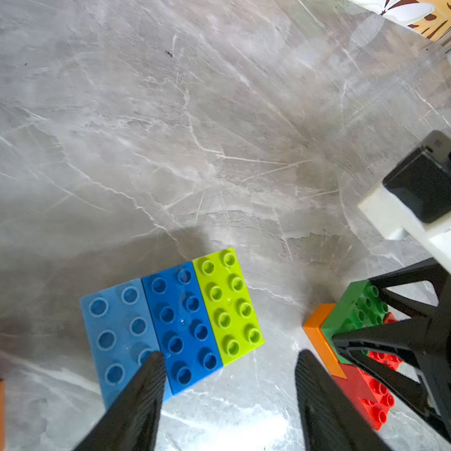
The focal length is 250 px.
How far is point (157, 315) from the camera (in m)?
0.14
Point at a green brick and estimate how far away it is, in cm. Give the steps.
Pixel: (225, 295)
Edges: (208, 313), (249, 299)
Size in pixels = sqrt((249 - 208)**2 + (313 - 299)**2) = 43 px
Real size ~ 3.0 cm
Depth = focal length * real size / size in pixels = 250 * 3.0 / 43 = 17.4 cm
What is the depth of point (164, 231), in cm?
19.9
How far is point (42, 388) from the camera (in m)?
0.14
